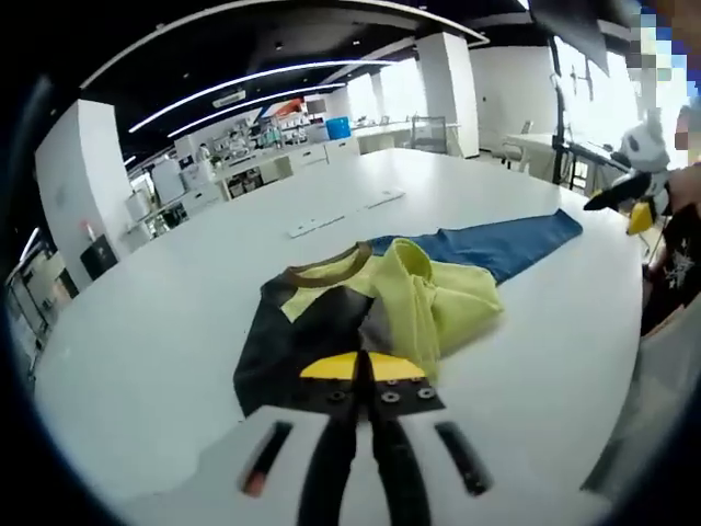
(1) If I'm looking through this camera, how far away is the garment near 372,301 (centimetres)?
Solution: 19.4 cm.
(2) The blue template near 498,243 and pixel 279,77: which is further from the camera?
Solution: Pixel 279,77.
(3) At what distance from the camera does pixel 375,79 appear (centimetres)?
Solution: 529.2 cm.
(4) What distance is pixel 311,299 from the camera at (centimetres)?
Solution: 29.1 cm.
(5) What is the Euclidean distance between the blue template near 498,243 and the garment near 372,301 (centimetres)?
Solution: 25.2 cm.
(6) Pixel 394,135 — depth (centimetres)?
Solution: 291.6 cm.
